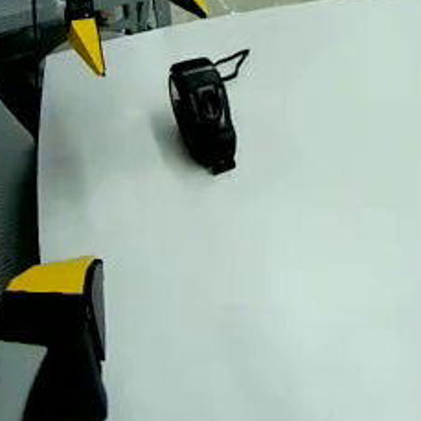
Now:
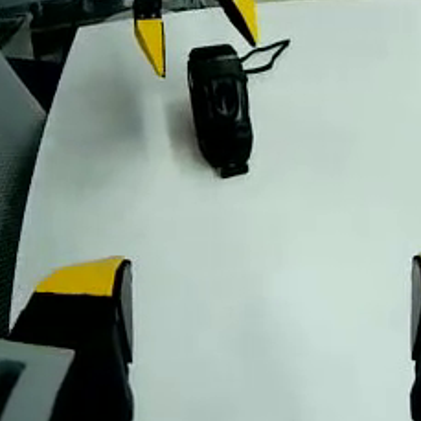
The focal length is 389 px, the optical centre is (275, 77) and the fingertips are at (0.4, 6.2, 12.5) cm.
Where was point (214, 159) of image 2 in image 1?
[203, 159]
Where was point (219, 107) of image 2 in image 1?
[206, 112]
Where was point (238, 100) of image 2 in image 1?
[220, 104]
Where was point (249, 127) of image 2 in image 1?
[231, 128]
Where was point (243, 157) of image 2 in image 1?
[230, 154]
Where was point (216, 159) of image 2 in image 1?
[205, 158]
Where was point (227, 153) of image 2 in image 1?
[215, 153]
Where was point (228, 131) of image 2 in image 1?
[213, 133]
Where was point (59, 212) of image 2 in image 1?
[70, 224]
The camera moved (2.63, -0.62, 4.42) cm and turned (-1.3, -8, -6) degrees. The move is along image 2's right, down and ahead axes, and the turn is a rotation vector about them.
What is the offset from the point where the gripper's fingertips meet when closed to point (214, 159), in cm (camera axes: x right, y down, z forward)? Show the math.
In image 1: (203, 159)
Lens distortion: small
Without the rotation = (203, 159) rotated by (1.3, 8, 6) degrees = (251, 144)
Parallax in x = 251 - 214 = 37 px
Pixels from centre = 251 - 275 = -24 px
Depth = (focal length * move right - pixels from centre * move ahead) / parallax = (389 * 2.63 - (-24) * 4.42) / 37 = (1023.07 - (-106.08)) / 37 = 1129.15 / 37 = 30.5 cm
Right of the camera = (x - centre x) * depth / focal length = (214 - 275) * 30.5 / 389 = -4.8 cm
Down from the camera = (y - centre y) * depth / focal length = (159 - 77) * 30.5 / 389 = 6.4 cm
Offset = (right, down, depth) - fingertips = (-4.8, 6.4, 30.5) - (0.4, 6.2, 12.5) = (-5.2, 0.2, 18.0) cm
Between the fingers? no
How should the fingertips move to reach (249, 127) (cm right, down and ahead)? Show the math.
In image 1: (231, 128)
Lens distortion: small
Without the rotation = (231, 128) rotated by (1.3, 8, 6) degrees = (281, 117)
Parallax in x = 281 - 249 = 32 px
Pixels from centre = 281 - 275 = 6 px
Depth = (focal length * move right - pixels from centre * move ahead) / parallax = (389 * 2.63 - 6 * 4.42) / 32 = (1023.07 - 26.52) / 32 = 996.55 / 32 = 31.1 cm
Right of the camera = (x - centre x) * depth / focal length = (249 - 275) * 31.1 / 389 = -2.1 cm
Down from the camera = (y - centre y) * depth / focal length = (127 - 77) * 31.1 / 389 = 4.0 cm
Offset = (right, down, depth) - fingertips = (-2.1, 4.0, 31.1) - (0.4, 6.2, 12.5) = (-2.5, -2.2, 18.6) cm
Between the fingers? no
